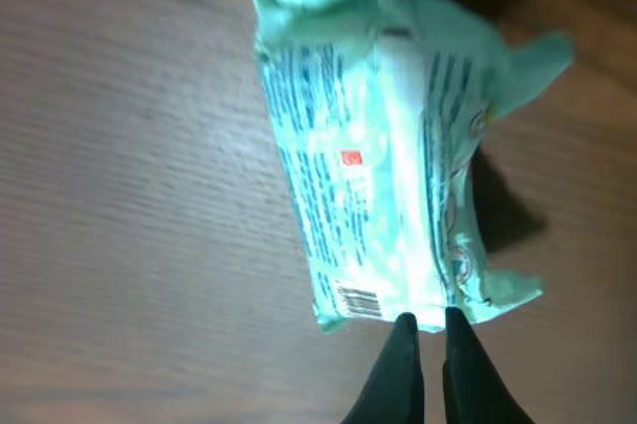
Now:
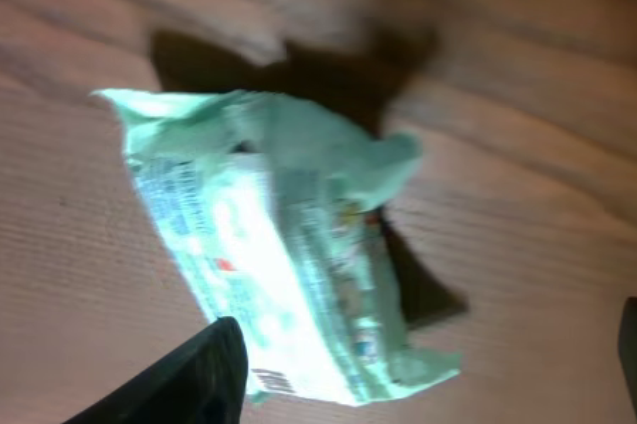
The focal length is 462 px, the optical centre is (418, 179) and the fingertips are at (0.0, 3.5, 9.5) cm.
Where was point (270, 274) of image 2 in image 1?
[397, 171]
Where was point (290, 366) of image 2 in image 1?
[383, 284]
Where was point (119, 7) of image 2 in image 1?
out of view
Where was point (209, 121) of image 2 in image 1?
[344, 10]
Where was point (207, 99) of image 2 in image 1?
out of view
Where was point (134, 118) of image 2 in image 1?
[264, 3]
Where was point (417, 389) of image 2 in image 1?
[504, 310]
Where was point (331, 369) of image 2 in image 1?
[432, 286]
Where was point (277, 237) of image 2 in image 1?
[416, 129]
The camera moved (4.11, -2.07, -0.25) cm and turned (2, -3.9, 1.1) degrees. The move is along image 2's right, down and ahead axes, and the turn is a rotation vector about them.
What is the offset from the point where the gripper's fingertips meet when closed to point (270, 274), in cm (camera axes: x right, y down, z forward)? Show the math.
In image 1: (397, 171)
Lens distortion: small
Corrected for the turn = (397, 171) rotated by (-2, 3.9, -1.1) degrees = (428, 187)
Shift in x = 428 - 270 = 158 px
Pixels from centre = 428 - 418 = 10 px
Depth = (focal length × move right - pixels from centre × move ahead) / shift = (462 × 4.11 - 10 × (-0.25)) / 158 = (1898.82 - (-2.5)) / 158 = 1901.32 / 158 = 12.0 cm
Right of the camera = (x - centre x) × depth / focal length = (270 - 418) × 12.0 / 462 = -3.8 cm
Down from the camera = (y - centre y) × depth / focal length = (274 - 179) × 12.0 / 462 = 2.5 cm
From the fingertips = (right, down, depth) - fingertips = (-3.8, 2.5, 12.0) - (0.0, 3.5, 9.5) = (-3.8, -1.0, 2.5) cm
If I closed now, would that point be between the fingertips? no
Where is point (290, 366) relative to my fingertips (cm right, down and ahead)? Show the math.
In image 1: (383, 284)
Lens distortion: small
Corrected for the turn = (383, 284) rotated by (-2, 3.9, -1.1) degrees = (417, 301)
Shift in x = 417 - 290 = 127 px
Pixels from centre = 417 - 418 = -1 px
Depth = (focal length × move right - pixels from centre × move ahead) / shift = (462 × 4.11 - (-1) × (-0.25)) / 127 = (1898.82 - 0.25) / 127 = 1898.57 / 127 = 14.9 cm
Right of the camera = (x - centre x) × depth / focal length = (290 - 418) × 14.9 / 462 = -4.1 cm
Down from the camera = (y - centre y) × depth / focal length = (366 - 179) × 14.9 / 462 = 6.0 cm
From the fingertips = (right, down, depth) - fingertips = (-4.1, 6.0, 14.9) - (0.0, 3.5, 9.5) = (-4.1, 2.5, 5.4) cm
If I closed now, would that point be between the fingertips? no
